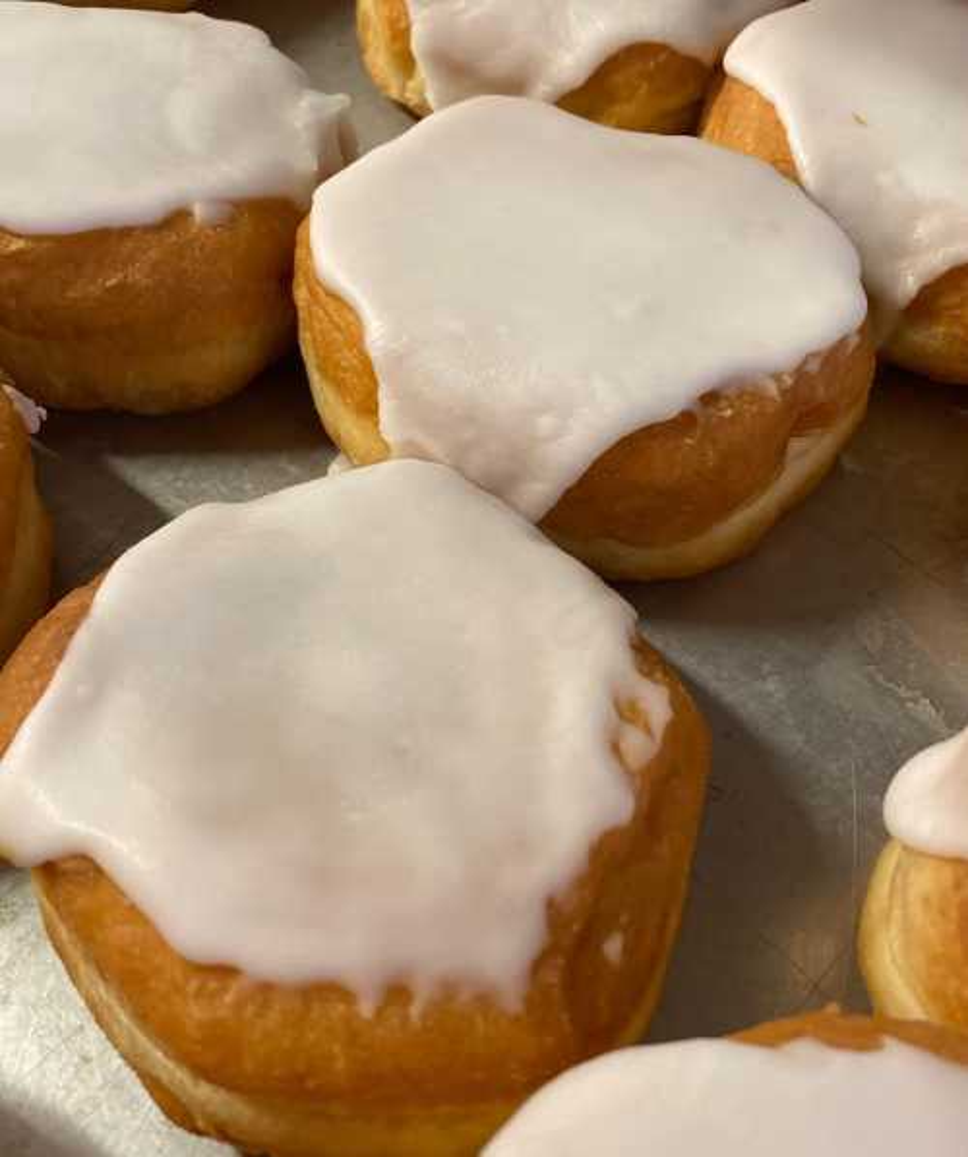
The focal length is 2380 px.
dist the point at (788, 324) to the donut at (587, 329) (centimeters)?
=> 3
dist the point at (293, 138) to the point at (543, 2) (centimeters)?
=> 5
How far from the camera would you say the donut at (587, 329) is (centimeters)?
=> 36
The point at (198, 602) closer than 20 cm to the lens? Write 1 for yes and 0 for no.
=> 0
